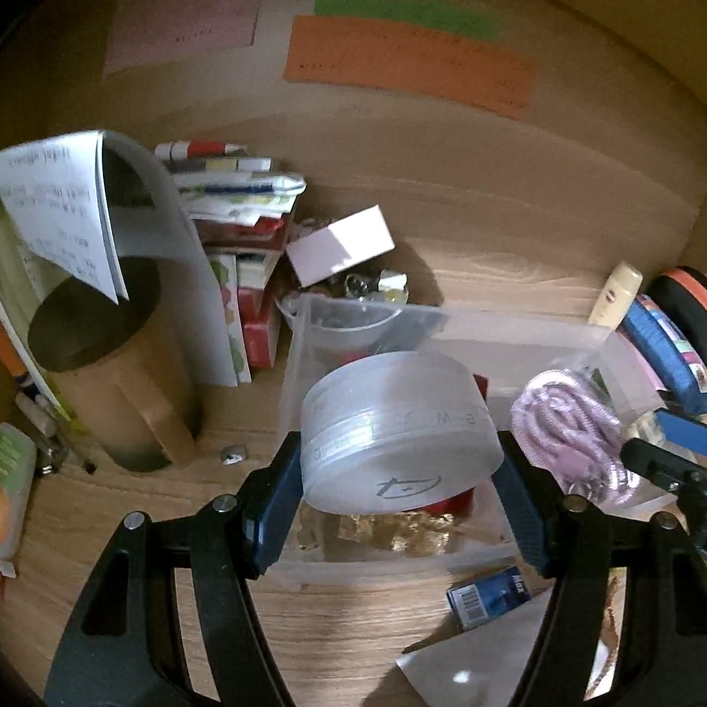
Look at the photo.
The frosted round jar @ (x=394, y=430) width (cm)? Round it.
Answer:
In reality, the frosted round jar @ (x=394, y=430) is 6 centimeters wide.
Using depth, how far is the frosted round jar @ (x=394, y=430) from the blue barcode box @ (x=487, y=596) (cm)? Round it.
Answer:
Measured in 3D, the distance from the frosted round jar @ (x=394, y=430) to the blue barcode box @ (x=487, y=596) is 14 centimeters.
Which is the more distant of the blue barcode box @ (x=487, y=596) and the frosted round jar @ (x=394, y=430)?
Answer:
Of the blue barcode box @ (x=487, y=596) and the frosted round jar @ (x=394, y=430), the one farther from the camera is the blue barcode box.
